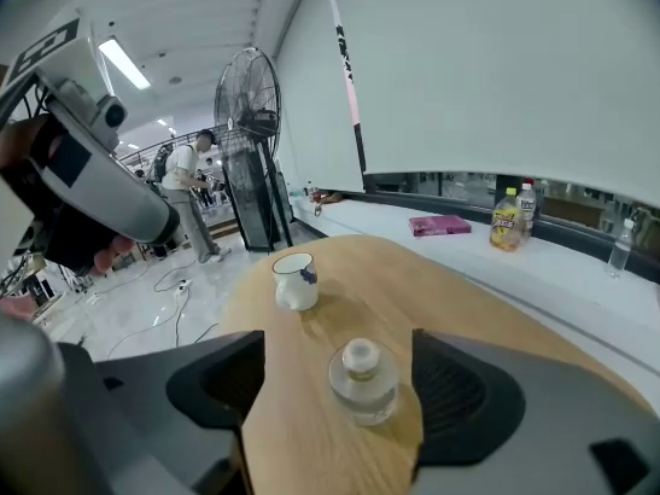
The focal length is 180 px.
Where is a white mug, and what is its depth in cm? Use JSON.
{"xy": [295, 281], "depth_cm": 29.8}
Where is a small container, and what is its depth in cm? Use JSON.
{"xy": [363, 383], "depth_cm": 13.3}
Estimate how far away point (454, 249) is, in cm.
58.1
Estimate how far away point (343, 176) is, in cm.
146.5
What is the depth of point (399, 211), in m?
1.074
